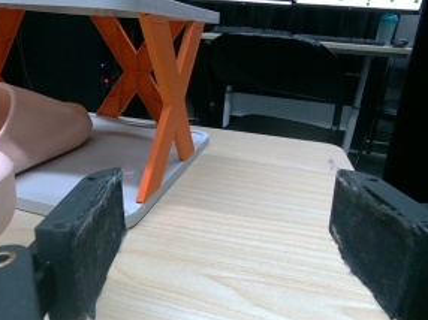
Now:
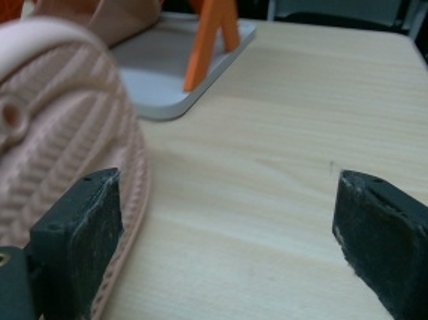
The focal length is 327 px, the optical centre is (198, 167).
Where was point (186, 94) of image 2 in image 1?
[139, 206]
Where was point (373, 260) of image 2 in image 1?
on the gripper
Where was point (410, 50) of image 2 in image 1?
[345, 159]
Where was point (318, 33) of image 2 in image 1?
[264, 142]
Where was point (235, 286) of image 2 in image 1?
out of view
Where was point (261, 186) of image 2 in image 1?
[210, 306]
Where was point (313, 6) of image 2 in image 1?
[263, 109]
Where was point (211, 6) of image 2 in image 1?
[165, 125]
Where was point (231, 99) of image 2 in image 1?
[183, 208]
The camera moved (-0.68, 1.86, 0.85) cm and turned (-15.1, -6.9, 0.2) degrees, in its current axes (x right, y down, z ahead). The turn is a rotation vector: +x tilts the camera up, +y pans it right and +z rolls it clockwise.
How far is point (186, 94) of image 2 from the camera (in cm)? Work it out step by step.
Same point in image 1: (139, 206)
Lens distortion: small
Corrected for the turn = (139, 206) rotated by (15.1, 6.9, -0.2) degrees = (179, 119)
Parallax in y = 119 - 94 = 25 px
Pixels from centre = 119 - 167 = -48 px
Depth = (focal length * move down - pixels from centre * move ahead) / parallax = (327 * 1.86 - (-48) * 0.85) / 25 = (608.22 - (-40.8)) / 25 = 649.02 / 25 = 26.0 cm
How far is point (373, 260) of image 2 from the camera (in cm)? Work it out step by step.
Same point in image 1: it moves with the camera, so can't triangulate
Depth by eye ~ 7.8 cm
